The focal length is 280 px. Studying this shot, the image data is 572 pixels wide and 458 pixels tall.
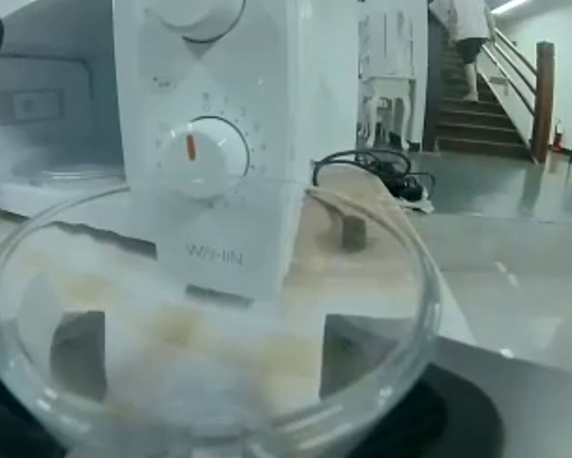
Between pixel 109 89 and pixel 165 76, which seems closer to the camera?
pixel 165 76

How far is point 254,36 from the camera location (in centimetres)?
10.2

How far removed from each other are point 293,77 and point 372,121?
10.654 feet

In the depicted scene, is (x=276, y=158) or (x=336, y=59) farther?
(x=336, y=59)

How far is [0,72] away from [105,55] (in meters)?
0.186

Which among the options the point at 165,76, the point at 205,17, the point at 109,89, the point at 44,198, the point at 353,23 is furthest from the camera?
the point at 353,23

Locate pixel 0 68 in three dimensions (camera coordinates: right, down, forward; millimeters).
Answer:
(-377, -208, 219)

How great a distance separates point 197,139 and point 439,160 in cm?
275.0

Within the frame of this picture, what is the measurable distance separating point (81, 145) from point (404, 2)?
10.824 ft

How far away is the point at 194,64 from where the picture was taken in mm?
111

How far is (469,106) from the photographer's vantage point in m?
2.963

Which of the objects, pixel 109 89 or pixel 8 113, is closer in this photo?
pixel 8 113

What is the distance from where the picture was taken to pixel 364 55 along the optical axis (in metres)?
2.946

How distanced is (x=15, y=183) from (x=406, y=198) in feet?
4.360

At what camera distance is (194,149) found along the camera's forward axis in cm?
13.0

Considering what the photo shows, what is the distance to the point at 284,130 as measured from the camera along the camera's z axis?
0.127 metres

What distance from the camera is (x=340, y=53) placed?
906mm

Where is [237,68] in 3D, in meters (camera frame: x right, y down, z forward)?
(-0.019, -0.070, 0.110)

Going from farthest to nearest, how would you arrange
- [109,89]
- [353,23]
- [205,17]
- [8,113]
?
[353,23], [109,89], [8,113], [205,17]

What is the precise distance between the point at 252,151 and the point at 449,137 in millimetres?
3354

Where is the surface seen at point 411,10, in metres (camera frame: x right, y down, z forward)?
(1.365, -2.066, 2.298)

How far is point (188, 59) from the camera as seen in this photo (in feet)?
0.360

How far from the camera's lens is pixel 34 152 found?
31.5cm
